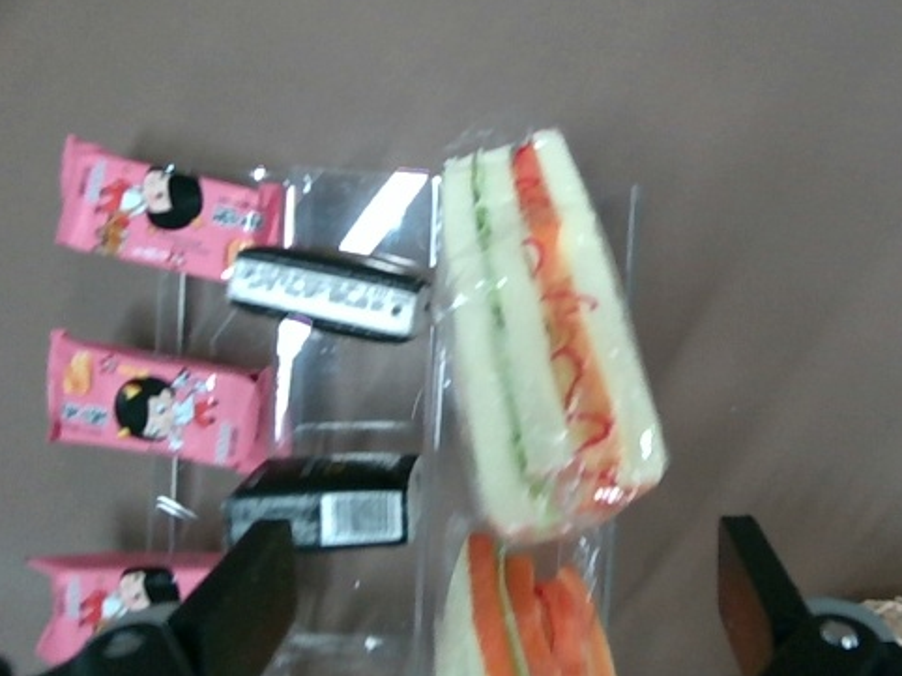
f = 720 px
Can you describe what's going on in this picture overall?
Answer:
Several packaged foods are laid out on and around clear plastic containers on a plain brownish-grey surface. Pink snack packets with a cartoon girl are on the left, small black packages with white labels are in the middle, and wrapped sandwiches are on the right. Dark gripper fingers reach in from the bottom of the view.
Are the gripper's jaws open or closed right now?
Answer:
The gripper is open.
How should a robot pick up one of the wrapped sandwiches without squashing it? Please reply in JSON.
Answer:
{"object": "wrapped sandwich", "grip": "light, across the sides", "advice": "Close slowly and stop at first firm contact, since the bread is soft and the plastic wrap may slip."}
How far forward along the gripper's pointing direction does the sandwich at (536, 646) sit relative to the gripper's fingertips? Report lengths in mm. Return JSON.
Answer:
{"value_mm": 81}
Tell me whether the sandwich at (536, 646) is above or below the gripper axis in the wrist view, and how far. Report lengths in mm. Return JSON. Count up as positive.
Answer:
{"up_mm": -85}
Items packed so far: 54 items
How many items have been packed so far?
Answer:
54 items
